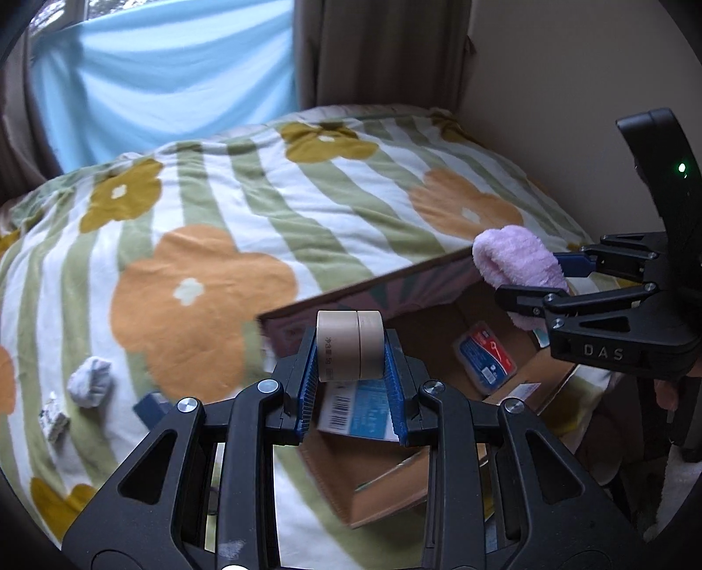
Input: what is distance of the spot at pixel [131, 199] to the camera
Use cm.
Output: About 44 centimeters.
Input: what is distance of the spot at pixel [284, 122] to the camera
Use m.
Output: About 0.70 meters.
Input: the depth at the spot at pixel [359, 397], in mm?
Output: About 230 millimeters.
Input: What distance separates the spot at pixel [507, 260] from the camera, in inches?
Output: About 6 inches.
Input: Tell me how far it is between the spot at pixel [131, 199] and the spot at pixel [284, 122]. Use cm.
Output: About 48 centimeters.
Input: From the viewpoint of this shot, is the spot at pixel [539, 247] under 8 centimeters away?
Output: No.
